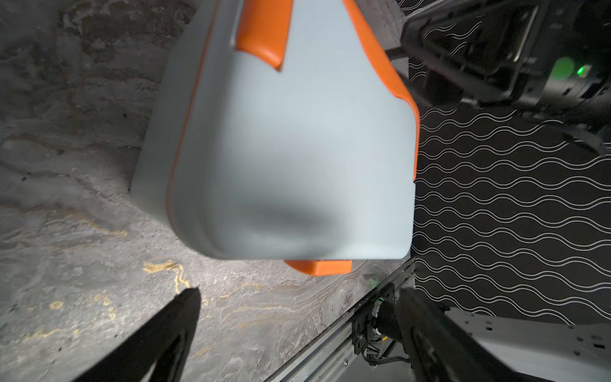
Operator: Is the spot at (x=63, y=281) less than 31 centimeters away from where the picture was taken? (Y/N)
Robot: Y.
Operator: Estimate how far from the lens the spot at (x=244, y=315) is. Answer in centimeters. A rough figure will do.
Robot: 25 centimeters.
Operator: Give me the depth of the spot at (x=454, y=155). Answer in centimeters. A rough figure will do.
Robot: 63 centimeters.
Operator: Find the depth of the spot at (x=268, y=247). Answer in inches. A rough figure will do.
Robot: 3 inches.
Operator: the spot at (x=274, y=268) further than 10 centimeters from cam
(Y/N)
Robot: Y.
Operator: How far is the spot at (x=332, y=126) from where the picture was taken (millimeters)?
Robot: 110 millimeters.
